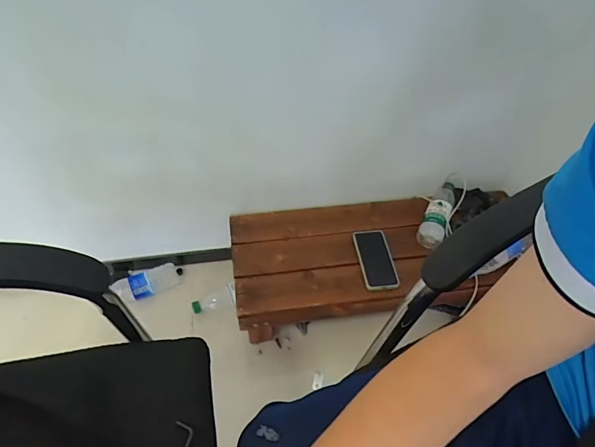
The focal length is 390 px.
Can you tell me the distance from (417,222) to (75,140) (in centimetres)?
85.2

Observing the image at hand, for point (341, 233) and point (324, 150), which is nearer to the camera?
point (324, 150)

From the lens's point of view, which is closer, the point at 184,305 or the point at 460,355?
the point at 460,355

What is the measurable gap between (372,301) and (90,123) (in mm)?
726

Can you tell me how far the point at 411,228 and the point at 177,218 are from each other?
62.0 cm

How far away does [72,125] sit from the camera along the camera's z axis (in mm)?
835

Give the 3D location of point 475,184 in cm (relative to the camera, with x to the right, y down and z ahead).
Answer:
(49.6, -10.8, 110.0)

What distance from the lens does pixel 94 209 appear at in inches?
38.60

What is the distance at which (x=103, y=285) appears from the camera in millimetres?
426

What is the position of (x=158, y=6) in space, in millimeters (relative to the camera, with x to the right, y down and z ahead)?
(-187, -292, 532)

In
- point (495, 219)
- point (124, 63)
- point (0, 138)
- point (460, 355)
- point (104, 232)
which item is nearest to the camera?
point (460, 355)

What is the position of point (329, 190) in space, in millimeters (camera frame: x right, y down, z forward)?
(81, -84, 1002)

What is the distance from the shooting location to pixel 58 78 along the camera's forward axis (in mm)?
770

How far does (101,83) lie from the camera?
0.776 m

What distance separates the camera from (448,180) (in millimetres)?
1070

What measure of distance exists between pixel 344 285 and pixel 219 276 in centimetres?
37.9

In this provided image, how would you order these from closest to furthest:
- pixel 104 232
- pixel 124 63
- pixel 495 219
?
pixel 495 219 → pixel 124 63 → pixel 104 232

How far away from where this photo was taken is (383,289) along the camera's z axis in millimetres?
903

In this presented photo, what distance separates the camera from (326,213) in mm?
1067

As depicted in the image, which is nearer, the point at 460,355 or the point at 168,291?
the point at 460,355

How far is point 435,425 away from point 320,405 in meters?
0.154

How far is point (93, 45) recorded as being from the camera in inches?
28.40

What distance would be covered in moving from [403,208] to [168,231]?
2.115ft
